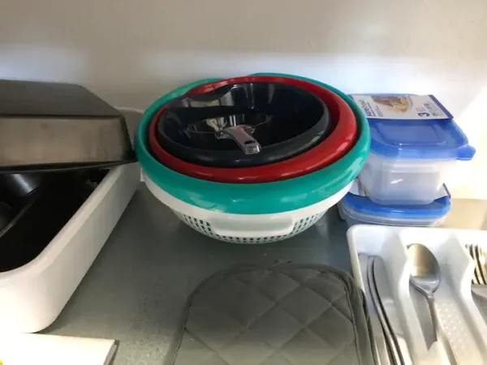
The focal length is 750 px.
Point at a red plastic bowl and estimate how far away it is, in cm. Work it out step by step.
Pixel: (275, 169)
Opposite edges: (157, 157), (356, 128)
Size in pixels = sqrt((356 - 157)^2 + (157 - 128)^2) = 201 px
Real size ≈ 23.4 cm
Depth = focal length * real size / size in pixels = 750 * 23.4 / 201 = 87.3 cm
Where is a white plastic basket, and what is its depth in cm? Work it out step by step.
Pixel: (245, 221)
Opposite edges: (149, 190), (315, 222)
Size in pixels = sqrt((315 - 149)^2 + (222 - 190)^2) = 169 px
Real size ≈ 19.7 cm
Depth = focal length * real size / size in pixels = 750 * 19.7 / 169 = 87.4 cm
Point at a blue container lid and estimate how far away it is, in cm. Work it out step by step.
Pixel: (420, 138)
Opposite edges: (370, 134), (474, 148)
Size in pixels = sqrt((474 - 370)^2 + (148 - 134)^2) = 105 px
Real size ≈ 13.6 cm
Depth = focal length * real size / size in pixels = 750 * 13.6 / 105 = 97.1 cm
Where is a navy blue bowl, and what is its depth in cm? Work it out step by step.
Pixel: (245, 106)
Opposite edges: (157, 132), (328, 118)
Size in pixels = sqrt((328 - 157)^2 + (132 - 118)^2) = 172 px
Real size ≈ 22.2 cm
Depth = focal length * real size / size in pixels = 750 * 22.2 / 172 = 96.8 cm
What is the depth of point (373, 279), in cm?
93.0
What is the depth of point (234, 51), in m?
1.098
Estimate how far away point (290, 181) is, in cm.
84.6
